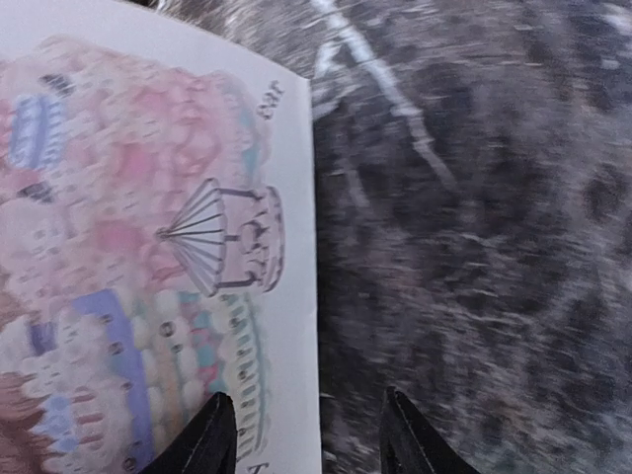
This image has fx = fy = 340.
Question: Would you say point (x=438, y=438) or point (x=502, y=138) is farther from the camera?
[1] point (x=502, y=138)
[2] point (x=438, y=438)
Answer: 1

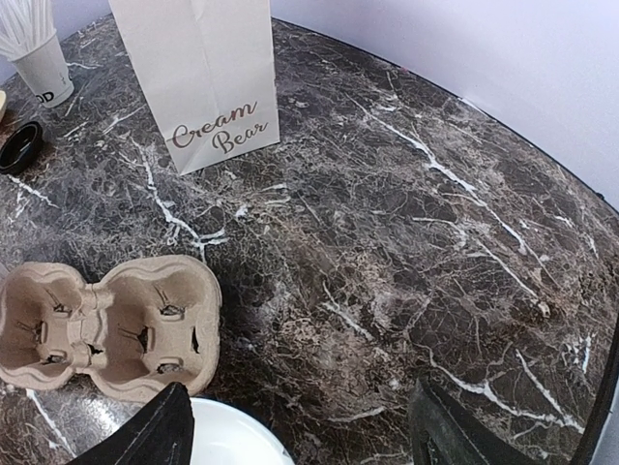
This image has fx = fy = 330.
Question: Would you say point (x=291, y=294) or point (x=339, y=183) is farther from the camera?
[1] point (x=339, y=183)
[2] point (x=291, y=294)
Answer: 1

